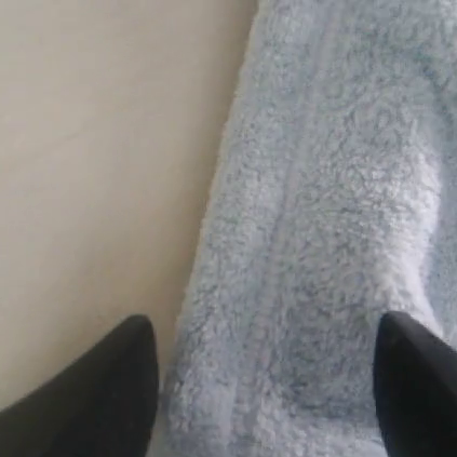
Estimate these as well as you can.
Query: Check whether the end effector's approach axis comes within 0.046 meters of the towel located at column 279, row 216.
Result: yes
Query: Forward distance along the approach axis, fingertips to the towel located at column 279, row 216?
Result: 3 centimeters
